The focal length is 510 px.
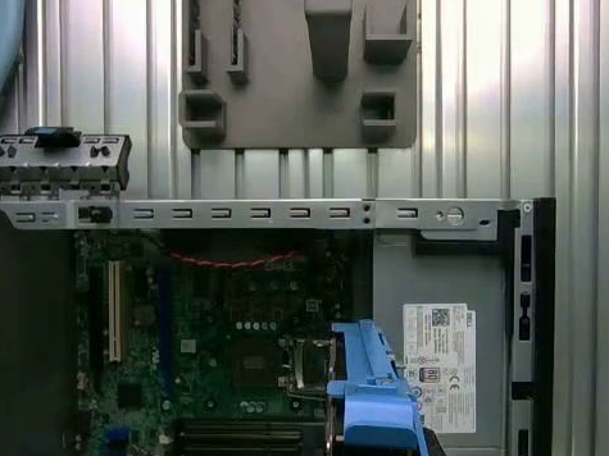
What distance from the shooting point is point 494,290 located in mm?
288

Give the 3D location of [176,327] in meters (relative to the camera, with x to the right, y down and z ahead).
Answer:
(-0.111, 0.087, 0.443)

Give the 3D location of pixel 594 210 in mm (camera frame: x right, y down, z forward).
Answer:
(261, -16, 441)

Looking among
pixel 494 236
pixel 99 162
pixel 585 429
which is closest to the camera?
pixel 494 236

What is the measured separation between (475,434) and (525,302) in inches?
3.31

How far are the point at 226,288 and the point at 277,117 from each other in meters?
0.157

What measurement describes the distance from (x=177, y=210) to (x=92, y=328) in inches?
8.48

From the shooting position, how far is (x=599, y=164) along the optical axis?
0.442 metres

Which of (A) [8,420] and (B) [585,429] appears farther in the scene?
(B) [585,429]

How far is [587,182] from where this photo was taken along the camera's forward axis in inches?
17.39

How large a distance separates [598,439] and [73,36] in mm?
602

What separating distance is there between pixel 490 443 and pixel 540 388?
0.045 metres

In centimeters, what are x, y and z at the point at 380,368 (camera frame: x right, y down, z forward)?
(2.5, 4.6, 16.3)

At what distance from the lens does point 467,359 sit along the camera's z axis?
0.289 m

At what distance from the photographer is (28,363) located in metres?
0.370

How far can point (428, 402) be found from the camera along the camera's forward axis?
0.290 metres

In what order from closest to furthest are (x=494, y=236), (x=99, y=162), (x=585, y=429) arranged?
(x=494, y=236) → (x=99, y=162) → (x=585, y=429)

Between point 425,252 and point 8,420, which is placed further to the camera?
point 8,420

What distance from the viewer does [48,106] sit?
47.9cm

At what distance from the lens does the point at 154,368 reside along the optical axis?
444 mm

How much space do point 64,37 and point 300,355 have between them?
14.03 inches

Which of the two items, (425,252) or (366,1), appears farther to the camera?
(366,1)

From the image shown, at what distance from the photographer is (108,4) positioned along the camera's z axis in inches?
18.77
